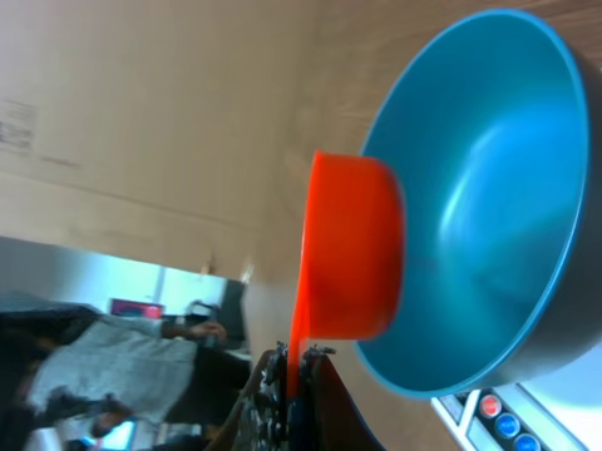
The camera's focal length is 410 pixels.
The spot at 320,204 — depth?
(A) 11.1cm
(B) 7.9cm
A
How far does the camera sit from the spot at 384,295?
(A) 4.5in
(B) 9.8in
A
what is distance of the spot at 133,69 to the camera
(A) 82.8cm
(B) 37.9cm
A
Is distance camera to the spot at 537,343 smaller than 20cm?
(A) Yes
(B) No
A
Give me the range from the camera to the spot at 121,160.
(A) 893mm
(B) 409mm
A
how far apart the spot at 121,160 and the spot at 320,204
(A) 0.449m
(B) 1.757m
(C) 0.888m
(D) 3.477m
C
